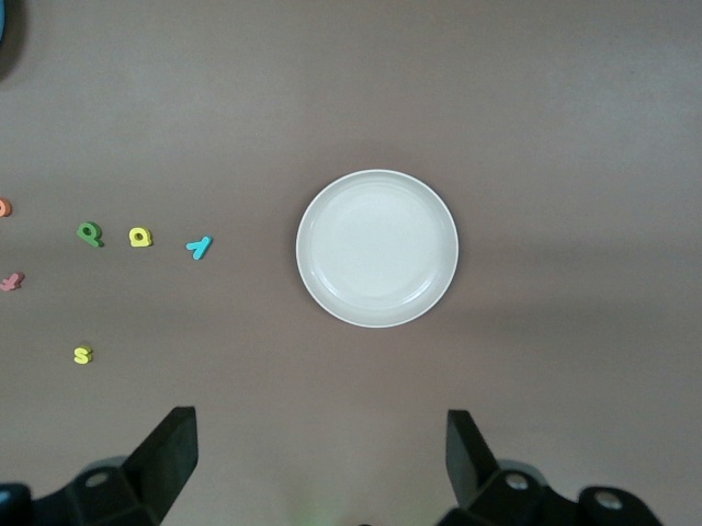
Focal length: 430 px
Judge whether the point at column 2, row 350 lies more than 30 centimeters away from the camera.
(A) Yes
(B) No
(A) Yes
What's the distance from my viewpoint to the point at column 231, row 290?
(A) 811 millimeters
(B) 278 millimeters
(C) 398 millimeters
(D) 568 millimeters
(D) 568 millimeters
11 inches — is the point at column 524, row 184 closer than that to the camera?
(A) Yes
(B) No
(B) No
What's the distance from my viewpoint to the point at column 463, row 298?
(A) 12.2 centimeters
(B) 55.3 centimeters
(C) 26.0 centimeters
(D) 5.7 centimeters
(B) 55.3 centimeters
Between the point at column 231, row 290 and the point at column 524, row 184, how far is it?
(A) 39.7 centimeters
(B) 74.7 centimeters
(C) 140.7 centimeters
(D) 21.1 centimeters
(A) 39.7 centimeters
